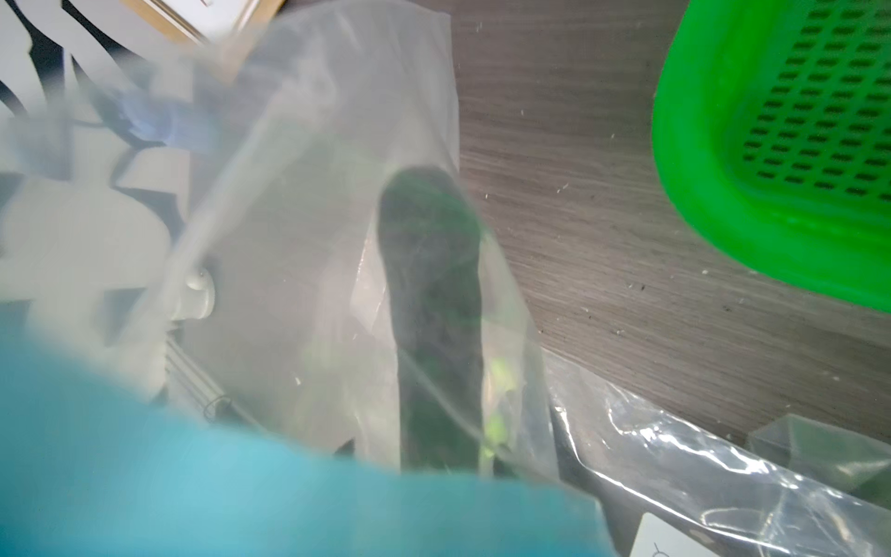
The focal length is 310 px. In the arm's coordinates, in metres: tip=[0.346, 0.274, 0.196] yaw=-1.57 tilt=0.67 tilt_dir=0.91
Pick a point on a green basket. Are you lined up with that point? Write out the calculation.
Green basket: pixel (771, 114)
Going straight down, the gripper lands at: (549, 337)
Gap right in the picture ≈ 0.112 m
Gap up in the picture ≈ 0.130 m
Picture right, in the arm's axes = (cos(yaw), sin(yaw)) = (cos(-1.57), sin(-1.57)) = (0.001, -1.000)
Picture up, in the arm's axes = (-sin(yaw), cos(yaw)) = (1.000, 0.001)
Move = gap right × picture right + gap up × picture up = 0.112 × (0.001, -1.000) + 0.130 × (1.000, 0.001) = (0.130, -0.112) m
Goal = tip + move = (0.346, 0.274) + (0.130, -0.112) = (0.476, 0.162) m
Length of the move = √(0.130² + (-0.112)²) = 0.172 m
Lined up (within 0.02 m)? 0.172 ≥ 0.02, so no
